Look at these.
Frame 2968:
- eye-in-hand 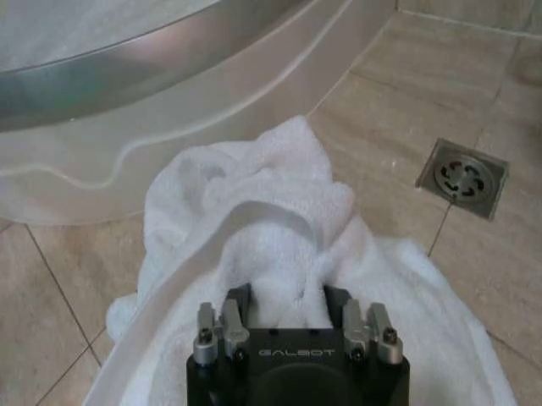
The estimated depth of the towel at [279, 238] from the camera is 0.218m.
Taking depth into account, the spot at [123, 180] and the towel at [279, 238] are 0.334m apart.
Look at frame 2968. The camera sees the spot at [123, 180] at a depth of 0.437m.
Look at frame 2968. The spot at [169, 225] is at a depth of 0.308m.
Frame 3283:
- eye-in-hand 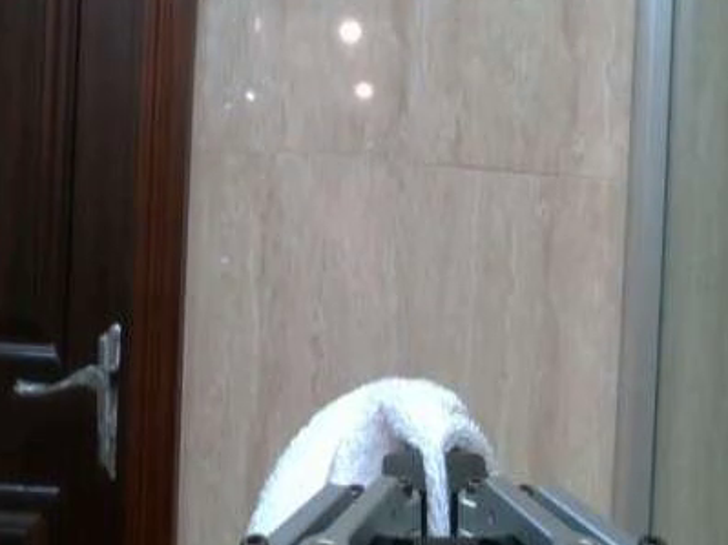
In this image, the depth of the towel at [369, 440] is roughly 0.215m.
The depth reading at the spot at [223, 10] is 0.696m.
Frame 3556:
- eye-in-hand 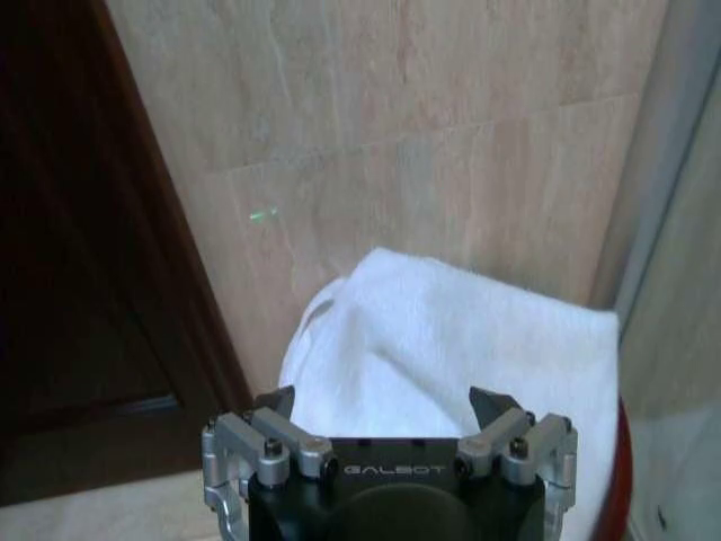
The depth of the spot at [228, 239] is 0.459m.
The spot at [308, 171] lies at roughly 0.418m from the camera.
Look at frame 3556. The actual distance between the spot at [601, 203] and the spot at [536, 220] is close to 0.077m.
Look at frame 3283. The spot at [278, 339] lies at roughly 0.695m from the camera.
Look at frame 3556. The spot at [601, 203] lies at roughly 0.451m from the camera.
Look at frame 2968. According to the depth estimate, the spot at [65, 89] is 0.369m from the camera.
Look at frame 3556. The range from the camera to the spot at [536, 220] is 0.462m.
